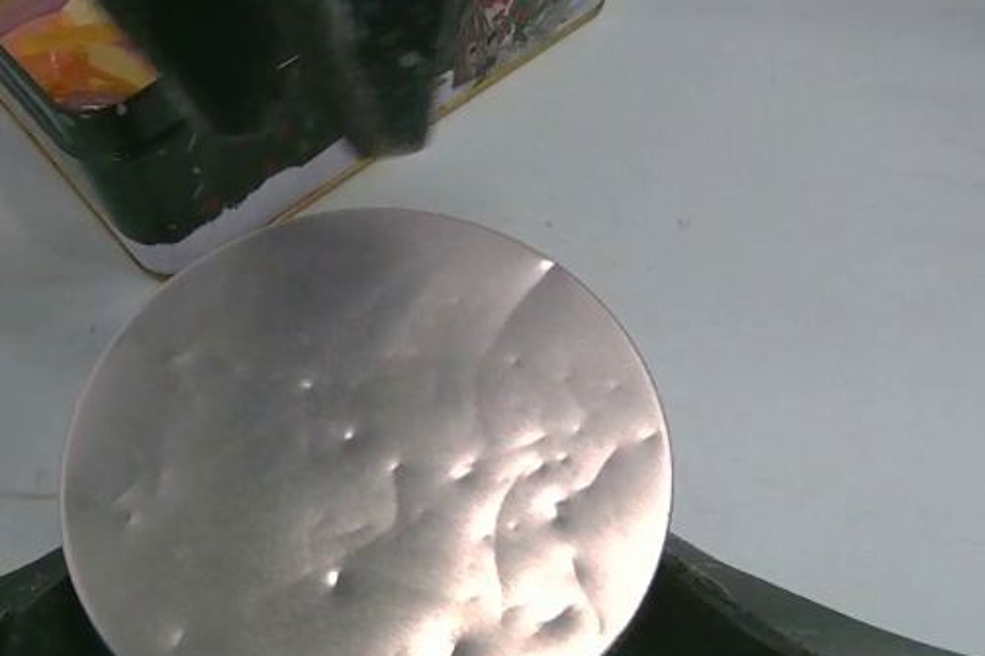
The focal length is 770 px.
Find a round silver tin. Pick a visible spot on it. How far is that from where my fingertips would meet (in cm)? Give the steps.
Where the fingertips would meet: pixel (373, 528), depth ≈ 14.9 cm
Round silver tin: pixel (369, 480), depth ≈ 9.7 cm
Ahead = object depth - fingertip depth = 9.7 - 14.9 = -5.2 cm
Right of the fingertips ≈ 0.0 cm
Down from the fingertips ≈ -1.2 cm
Straight-line distance = √(ahead² + right² + down²) = √((-5.2)² + 0.0² + (-1.2)²) = 5.3 cm
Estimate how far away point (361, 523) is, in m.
0.095
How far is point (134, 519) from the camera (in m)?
0.096
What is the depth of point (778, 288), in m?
0.189
